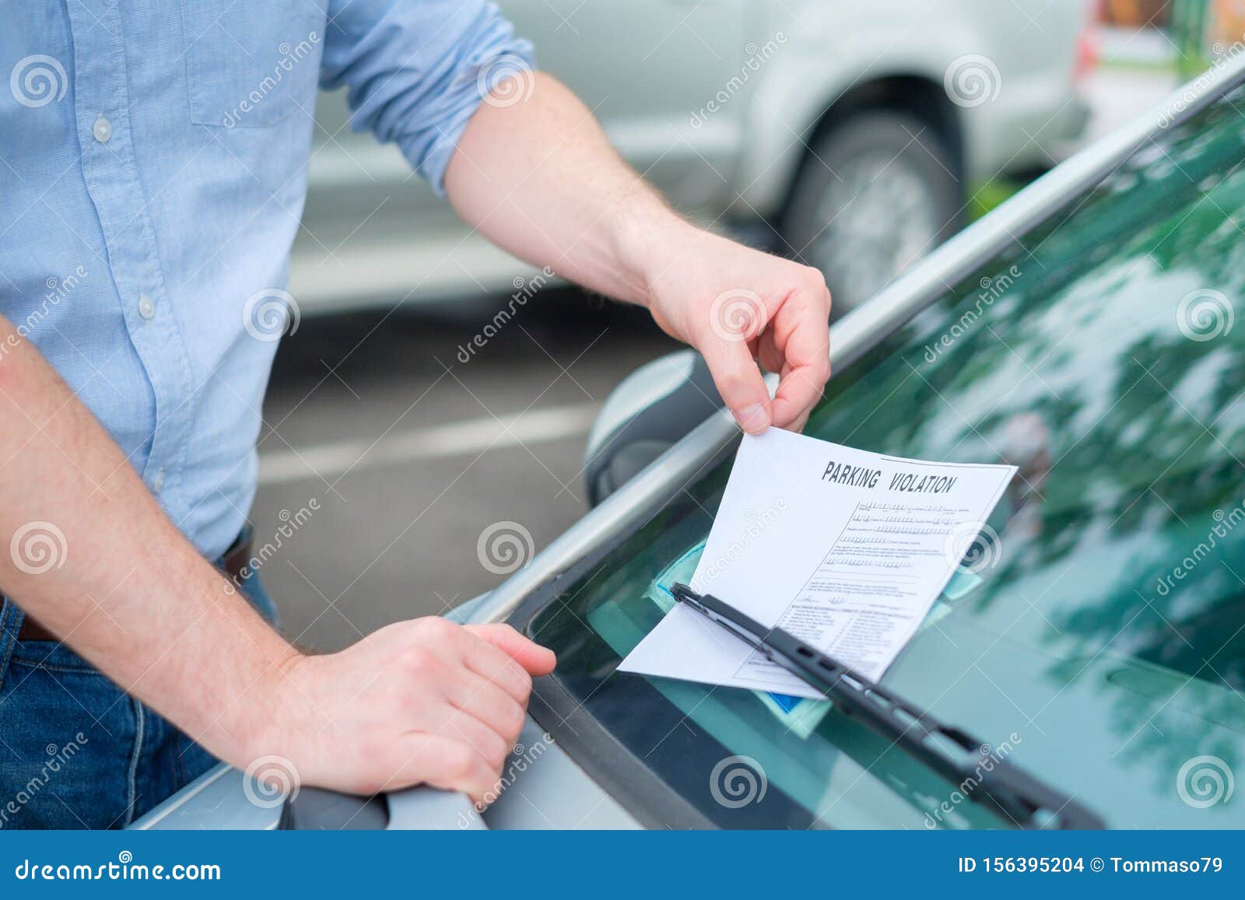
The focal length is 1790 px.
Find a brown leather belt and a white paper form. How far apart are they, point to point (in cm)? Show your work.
Brown leather belt: at (227, 565), depth ~ 112.3 cm
White paper form: at (825, 559), depth ~ 98.4 cm
Offset in the image plane ~ 35.9 cm
Depth offset = 112.3 - 98.4 = 13.9 cm
Total distance = sqrt(offset in the image plane**2 + depth offset**2) = sqrt(35.9**2 + 13.9**2) = 38.5 cm
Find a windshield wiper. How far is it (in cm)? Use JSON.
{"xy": [906, 726], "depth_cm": 89.6}
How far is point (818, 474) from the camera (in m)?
1.021
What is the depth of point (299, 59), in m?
1.082
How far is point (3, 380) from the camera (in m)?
0.851
